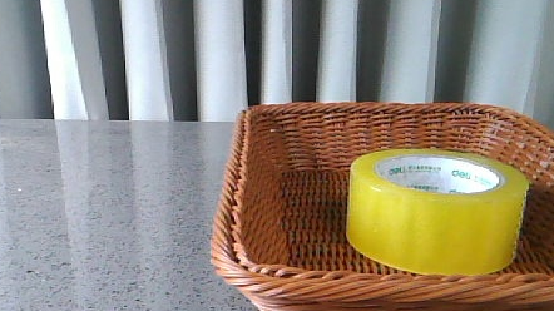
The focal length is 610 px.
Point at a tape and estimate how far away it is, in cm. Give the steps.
Position in the image: (430, 210)
Endpoints: (348, 202), (520, 221)
Size in the image = √((520 - 348)² + (221 - 202)²) = 173 px
True size ≈ 10.4 cm
Distance from the camera = focal length · true size / size in the image = 610 · 10.4 / 173 = 36.7 cm
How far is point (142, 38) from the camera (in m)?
0.74
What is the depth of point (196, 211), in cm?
50.0
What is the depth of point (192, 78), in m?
0.79
